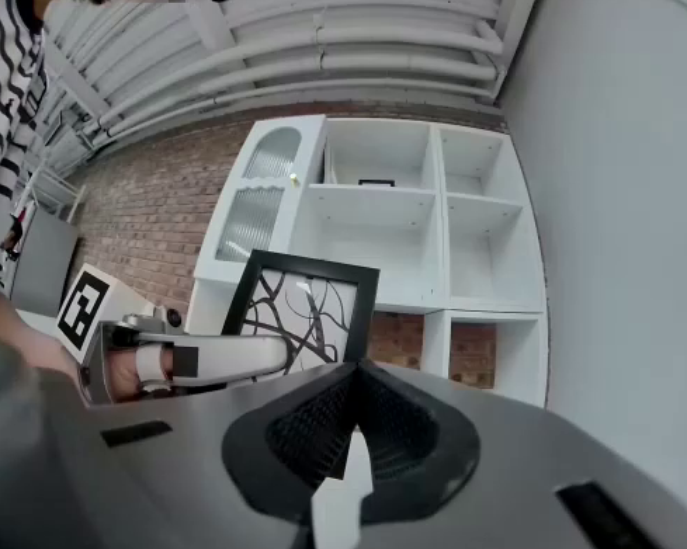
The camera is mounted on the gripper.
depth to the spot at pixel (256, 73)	94.4 cm
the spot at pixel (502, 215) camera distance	57.3 cm
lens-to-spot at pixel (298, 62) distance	87.7 cm
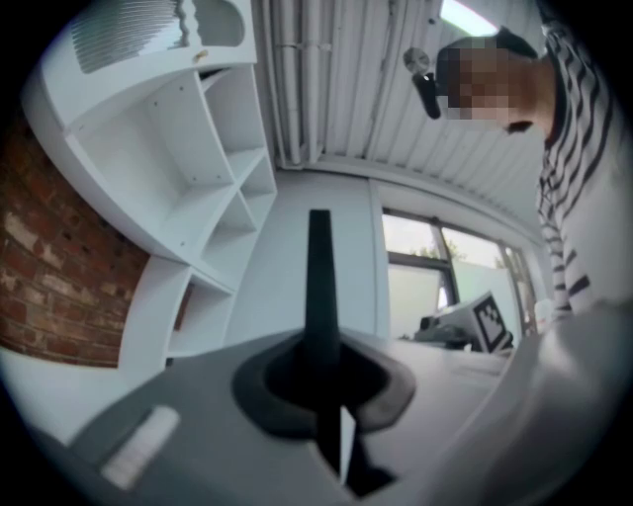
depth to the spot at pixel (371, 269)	104.6 cm
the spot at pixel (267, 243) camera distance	110.7 cm
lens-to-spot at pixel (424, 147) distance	131.2 cm
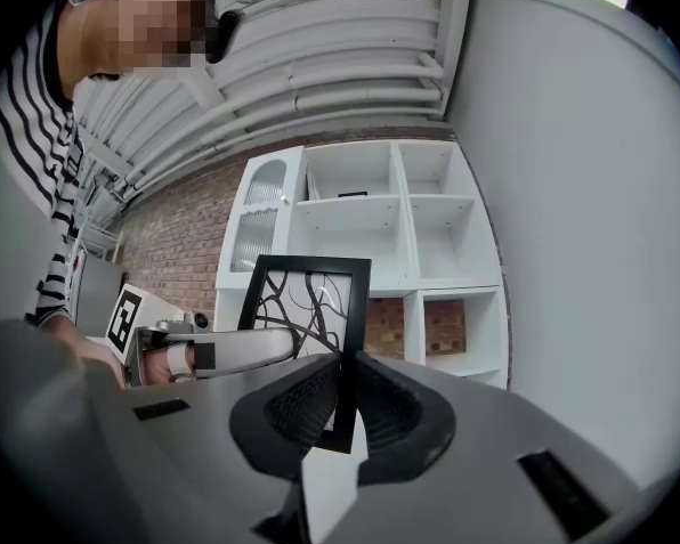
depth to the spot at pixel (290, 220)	58.2 cm
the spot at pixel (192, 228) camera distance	109.9 cm
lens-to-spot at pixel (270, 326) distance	13.0 cm
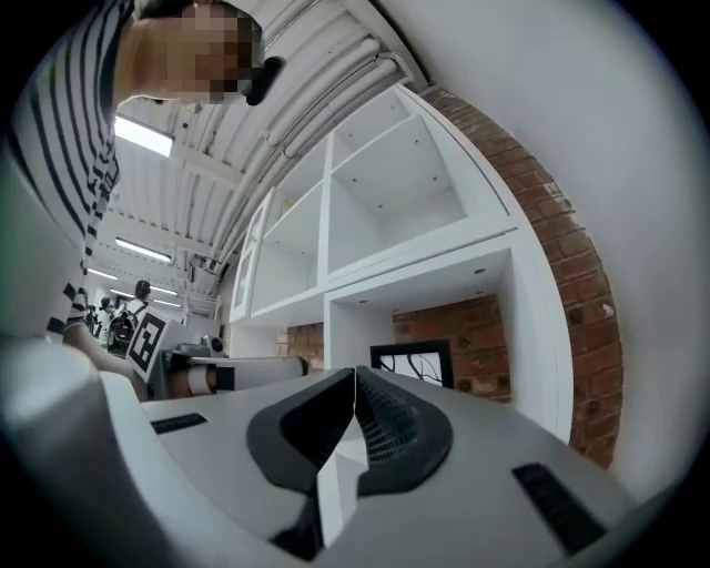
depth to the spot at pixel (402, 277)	19.7 cm
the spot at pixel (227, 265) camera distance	291.5 cm
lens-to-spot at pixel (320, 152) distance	59.2 cm
